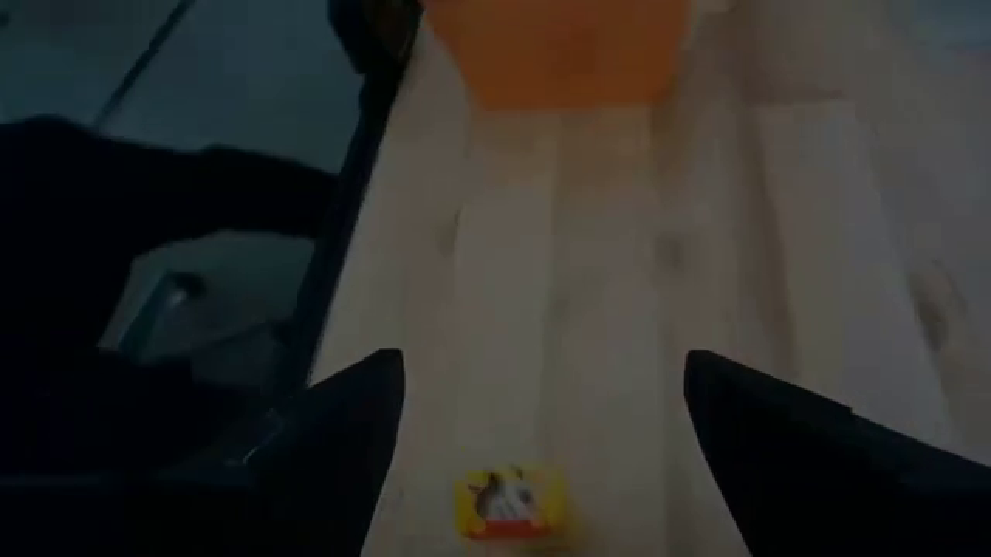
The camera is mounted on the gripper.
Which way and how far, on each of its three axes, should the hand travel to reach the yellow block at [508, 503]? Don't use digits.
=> Left one centimetre, down three centimetres and back one centimetre.
